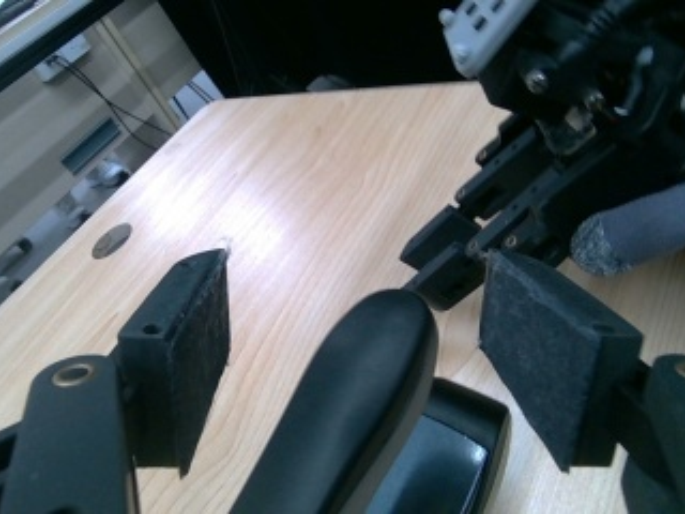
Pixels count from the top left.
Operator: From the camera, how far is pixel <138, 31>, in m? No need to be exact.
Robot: 1.43 m, roughly.
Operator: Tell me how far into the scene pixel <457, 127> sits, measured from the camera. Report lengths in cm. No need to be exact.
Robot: About 38 cm from the camera.
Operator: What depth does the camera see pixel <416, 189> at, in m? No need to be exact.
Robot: It's about 0.35 m away.
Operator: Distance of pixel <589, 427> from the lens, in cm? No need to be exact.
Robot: Looks like 7 cm.
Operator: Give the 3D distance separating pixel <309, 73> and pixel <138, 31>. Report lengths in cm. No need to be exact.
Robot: About 56 cm.
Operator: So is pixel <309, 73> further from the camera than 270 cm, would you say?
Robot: No
